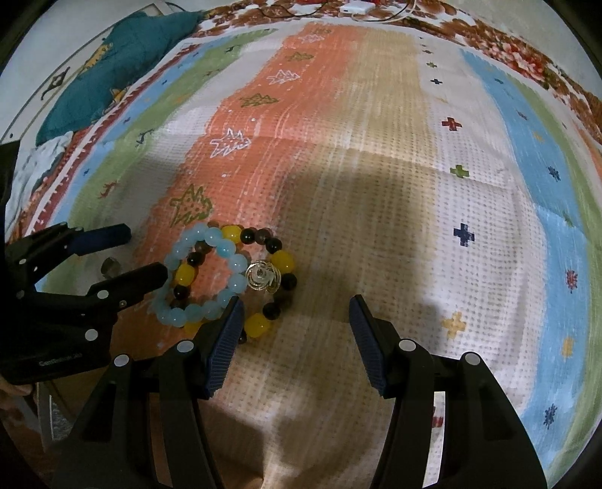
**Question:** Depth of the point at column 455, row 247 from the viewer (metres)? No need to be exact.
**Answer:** 0.12 metres.

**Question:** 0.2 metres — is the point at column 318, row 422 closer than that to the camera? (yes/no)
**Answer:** Yes.

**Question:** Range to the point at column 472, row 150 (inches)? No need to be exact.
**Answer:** 6 inches.

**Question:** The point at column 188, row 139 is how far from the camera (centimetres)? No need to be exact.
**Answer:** 19 centimetres.

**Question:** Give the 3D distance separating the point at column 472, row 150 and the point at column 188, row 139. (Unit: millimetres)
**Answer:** 265 millimetres.

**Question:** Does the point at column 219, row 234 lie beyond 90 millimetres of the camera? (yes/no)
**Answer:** Yes.

